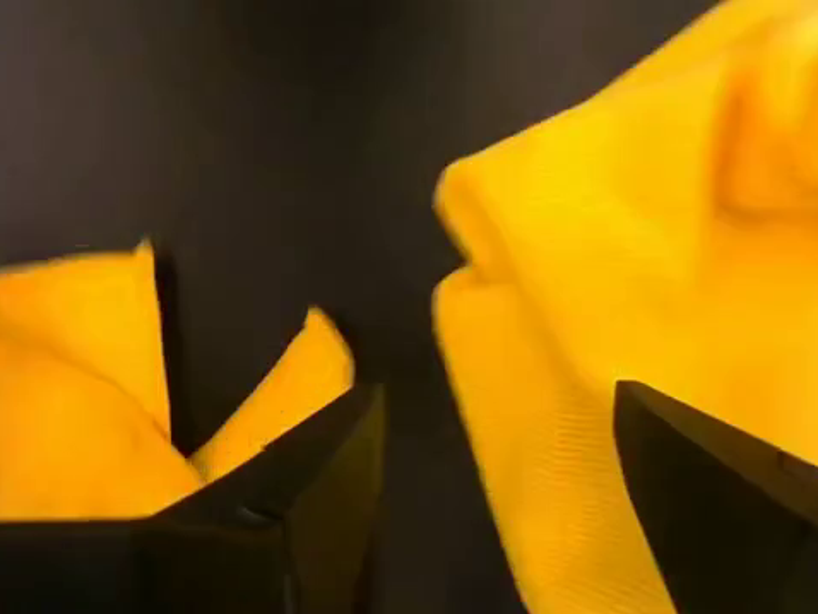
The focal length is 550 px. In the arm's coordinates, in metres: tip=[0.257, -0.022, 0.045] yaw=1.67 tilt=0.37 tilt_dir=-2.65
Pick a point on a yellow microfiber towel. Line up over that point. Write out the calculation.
Yellow microfiber towel: at (724, 231)
Spot straight below the gripper: (508, 380)
Gap right in the picture ≈ 0.051 m
Gap up in the picture ≈ 0.038 m
Picture right, in the arm's axes = (cos(yaw), sin(yaw)) = (cos(1.67), sin(1.67)) = (-0.099, 0.995)
Picture up, in the arm's axes = (-sin(yaw), cos(yaw)) = (-0.995, -0.099)
Move = gap right × picture right + gap up × picture up = 0.051 × (-0.099, 0.995) + 0.038 × (-0.995, -0.099) = (-0.043, 0.047) m
New position = tip + move = (0.257, -0.022) + (-0.043, 0.047) = (0.214, 0.025) m
Distance to move = √((-0.043)² + 0.047²) = 0.064 m
Lined up before the move (within 0.02 m)? 0.064 ≥ 0.02, so no
